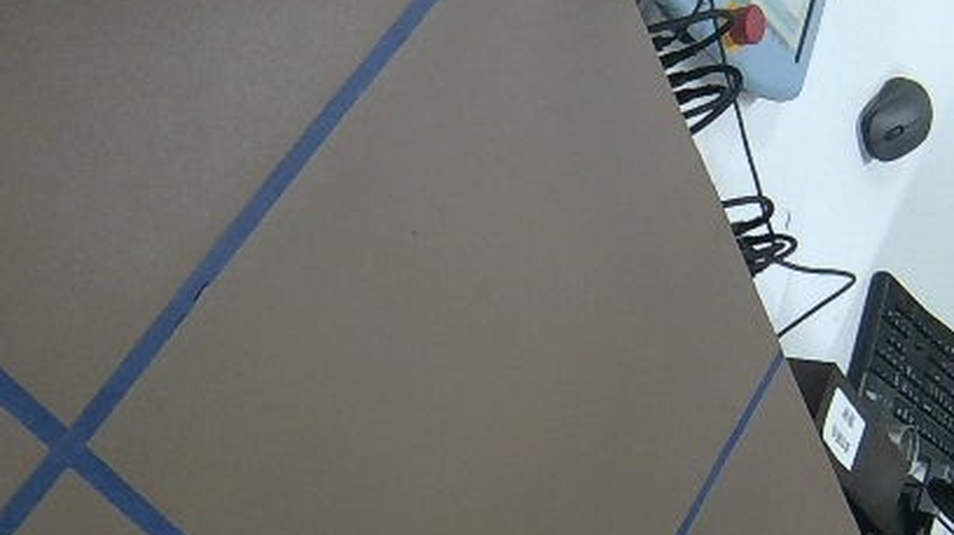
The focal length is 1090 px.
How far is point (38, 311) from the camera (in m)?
0.394
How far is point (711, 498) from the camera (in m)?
0.755
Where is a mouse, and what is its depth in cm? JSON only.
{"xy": [899, 113], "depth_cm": 106.0}
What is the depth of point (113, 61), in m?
0.401
